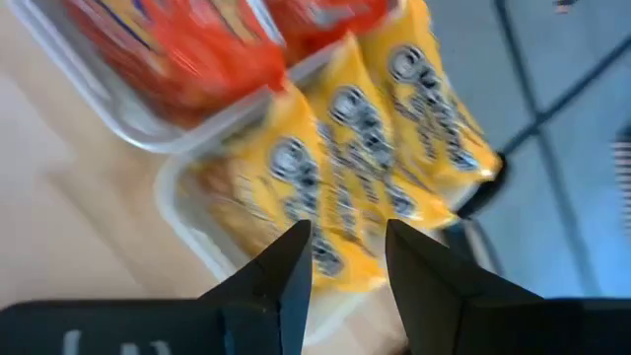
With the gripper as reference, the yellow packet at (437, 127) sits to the right.
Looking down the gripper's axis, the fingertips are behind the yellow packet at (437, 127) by 10.4 centimeters.
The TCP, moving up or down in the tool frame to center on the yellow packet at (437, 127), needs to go 1.5 centimeters up.
